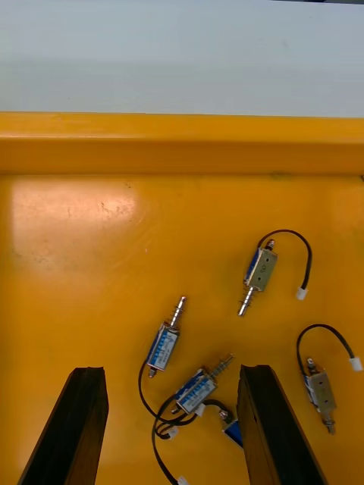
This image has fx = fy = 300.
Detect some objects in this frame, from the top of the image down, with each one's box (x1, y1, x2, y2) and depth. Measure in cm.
yellow tray: [0, 113, 364, 485], 22.4 cm
small metal solenoid: [238, 239, 278, 317], 21.6 cm
small metal solenoid: [146, 296, 187, 378], 20.9 cm
small metal solenoid: [172, 354, 234, 414], 21.1 cm
small metal solenoid: [304, 358, 337, 434], 21.5 cm

